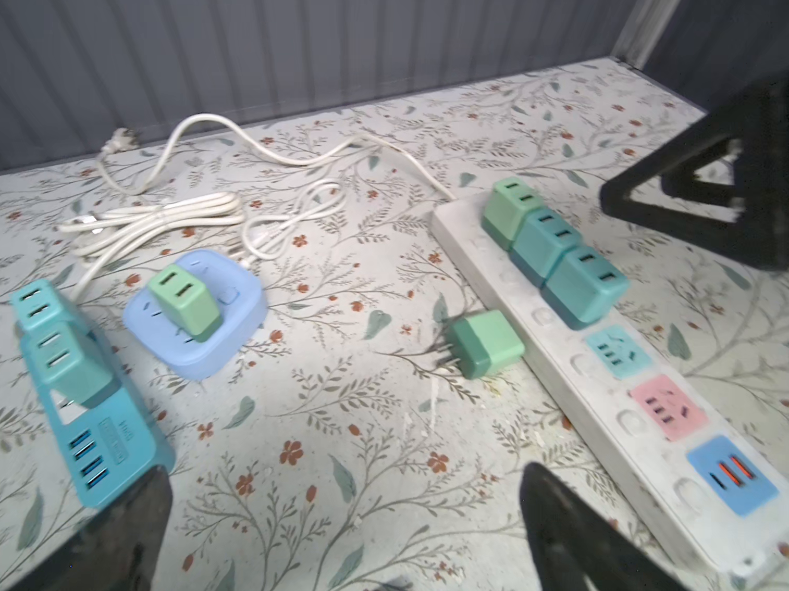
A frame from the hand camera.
1. What's the horizontal direction, as seen in this image, that the white power strip at 727,537 should be moved to line up with the gripper?
left
2. Against the blue round socket block at 196,359, is the white power strip at 727,537 positioned right or left in this shot?
right
3. left or right: which way does the white power strip at 727,537 go to reach the green plug at 185,300?
left
4. in the picture, is the white power strip at 727,537 down or up relative to the green plug at 185,300?
down
